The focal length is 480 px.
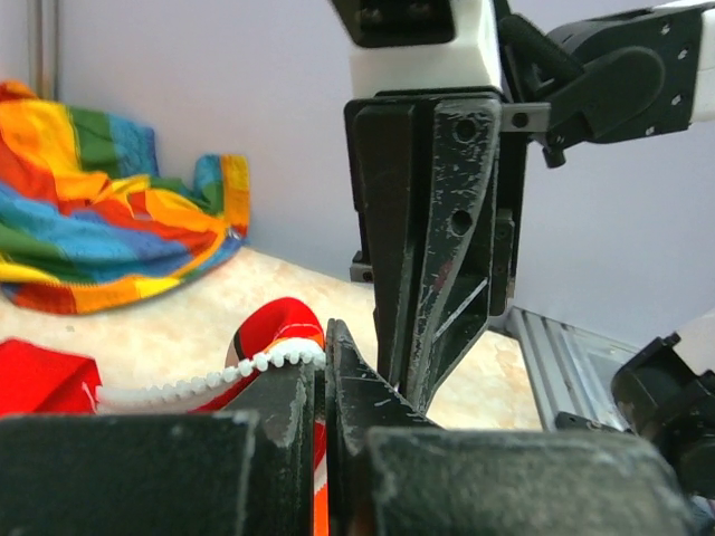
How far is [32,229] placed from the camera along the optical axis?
0.437 m

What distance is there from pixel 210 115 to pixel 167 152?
92 millimetres

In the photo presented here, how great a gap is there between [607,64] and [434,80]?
0.098 metres

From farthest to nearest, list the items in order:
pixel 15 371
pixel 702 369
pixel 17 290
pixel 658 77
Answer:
1. pixel 17 290
2. pixel 702 369
3. pixel 15 371
4. pixel 658 77

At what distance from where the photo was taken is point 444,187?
180 millimetres

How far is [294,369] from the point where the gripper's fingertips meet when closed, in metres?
0.049

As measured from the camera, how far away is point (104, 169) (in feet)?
2.133

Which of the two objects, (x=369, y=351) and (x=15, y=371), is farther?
(x=369, y=351)

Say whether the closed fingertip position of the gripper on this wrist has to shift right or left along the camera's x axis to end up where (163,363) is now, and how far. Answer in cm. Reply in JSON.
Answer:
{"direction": "left", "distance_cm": 16.0}

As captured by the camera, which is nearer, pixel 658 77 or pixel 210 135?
pixel 658 77

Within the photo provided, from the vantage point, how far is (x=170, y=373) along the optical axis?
408 mm

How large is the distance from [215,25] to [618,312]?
0.673m

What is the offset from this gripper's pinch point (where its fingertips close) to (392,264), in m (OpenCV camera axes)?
(0.025, -0.021, 0.037)

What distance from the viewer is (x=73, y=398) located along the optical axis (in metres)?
0.321

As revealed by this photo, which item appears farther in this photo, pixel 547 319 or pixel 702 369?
pixel 547 319

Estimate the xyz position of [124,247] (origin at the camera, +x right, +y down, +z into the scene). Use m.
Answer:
(-0.240, -0.021, 0.478)

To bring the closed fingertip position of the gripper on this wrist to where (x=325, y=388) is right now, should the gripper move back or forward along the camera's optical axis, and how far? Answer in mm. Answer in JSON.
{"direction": "back", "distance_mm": 57}

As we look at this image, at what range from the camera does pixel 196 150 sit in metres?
0.682

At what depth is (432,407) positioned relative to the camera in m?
0.478

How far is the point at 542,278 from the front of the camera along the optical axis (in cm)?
69.9

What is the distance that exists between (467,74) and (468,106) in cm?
2.1

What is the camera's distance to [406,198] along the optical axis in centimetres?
18.5

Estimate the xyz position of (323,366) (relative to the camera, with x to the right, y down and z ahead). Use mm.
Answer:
(-8, 21, 104)

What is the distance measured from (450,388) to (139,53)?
1.926 feet

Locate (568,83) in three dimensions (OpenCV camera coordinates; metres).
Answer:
(0.101, -0.089, 0.240)

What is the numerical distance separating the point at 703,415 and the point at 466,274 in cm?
25.2

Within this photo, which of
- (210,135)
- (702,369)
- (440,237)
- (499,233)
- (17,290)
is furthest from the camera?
(210,135)
